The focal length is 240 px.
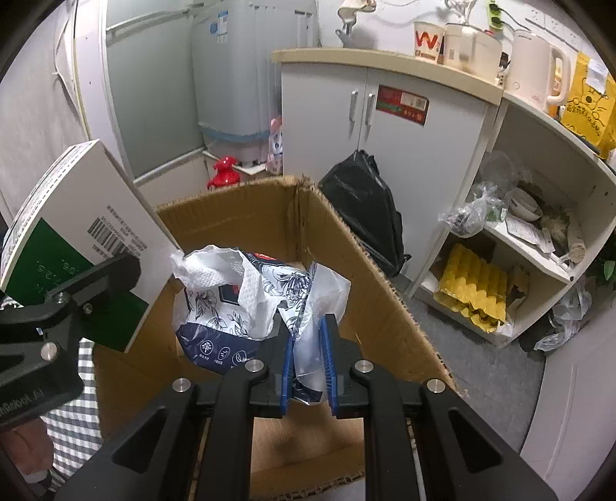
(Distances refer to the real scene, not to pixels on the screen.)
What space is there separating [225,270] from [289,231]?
0.651 feet

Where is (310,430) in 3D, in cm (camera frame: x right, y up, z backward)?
(0.2, -16.9, -19.1)

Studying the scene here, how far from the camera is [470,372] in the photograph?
0.662m

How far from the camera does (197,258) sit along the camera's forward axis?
5.02 inches

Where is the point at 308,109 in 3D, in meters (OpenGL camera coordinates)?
(0.004, 0.509, -0.699)

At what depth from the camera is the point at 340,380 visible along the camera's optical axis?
0.072 meters

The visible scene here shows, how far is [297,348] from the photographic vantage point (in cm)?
10.6

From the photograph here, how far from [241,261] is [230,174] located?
0.907m

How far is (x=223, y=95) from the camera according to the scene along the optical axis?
2.493ft

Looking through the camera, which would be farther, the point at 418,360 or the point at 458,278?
the point at 458,278

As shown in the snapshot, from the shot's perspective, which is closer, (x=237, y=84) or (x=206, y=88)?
(x=237, y=84)

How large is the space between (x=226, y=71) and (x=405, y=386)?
1027 mm

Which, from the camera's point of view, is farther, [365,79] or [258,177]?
[258,177]

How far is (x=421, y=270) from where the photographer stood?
0.764m

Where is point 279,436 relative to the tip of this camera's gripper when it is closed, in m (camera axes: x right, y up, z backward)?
(-0.029, -0.139, -0.058)

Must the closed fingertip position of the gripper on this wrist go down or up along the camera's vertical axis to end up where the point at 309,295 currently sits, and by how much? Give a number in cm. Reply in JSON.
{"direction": "up", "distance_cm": 2.0}

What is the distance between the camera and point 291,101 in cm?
72.3

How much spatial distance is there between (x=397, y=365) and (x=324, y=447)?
0.115 meters

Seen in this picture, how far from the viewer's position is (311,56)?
540 mm

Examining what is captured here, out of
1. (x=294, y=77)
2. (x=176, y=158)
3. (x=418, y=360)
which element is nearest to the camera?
(x=418, y=360)

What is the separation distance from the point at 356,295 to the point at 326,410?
122 millimetres

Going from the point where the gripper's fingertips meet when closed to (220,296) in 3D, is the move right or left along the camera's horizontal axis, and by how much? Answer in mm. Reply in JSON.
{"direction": "left", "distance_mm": 53}

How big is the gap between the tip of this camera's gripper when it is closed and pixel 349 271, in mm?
100

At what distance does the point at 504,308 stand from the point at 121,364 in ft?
3.280

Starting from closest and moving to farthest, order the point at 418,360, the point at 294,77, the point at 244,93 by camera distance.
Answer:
the point at 418,360
the point at 294,77
the point at 244,93

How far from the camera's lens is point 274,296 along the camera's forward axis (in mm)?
107

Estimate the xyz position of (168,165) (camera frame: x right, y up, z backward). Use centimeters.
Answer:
(-76.6, 51.5, -107.2)
